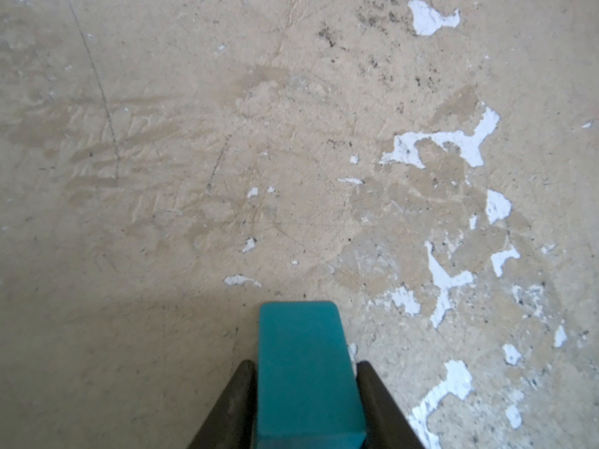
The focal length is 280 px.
Prompt: distance camera pixel 505,263
(in centimeters)
Response: Around 12.4 cm

Prompt: From the viewpoint of this shot, is pixel 274,127 under 8 cm away? Write 1 for yes and 0 for no.
Response: 0

Prompt: What is the depth value of pixel 455,377 in centimeters?
Response: Around 11.1 cm

Prompt: Find the depth of pixel 118,426. (in centimeters)
Response: Around 9.2 cm

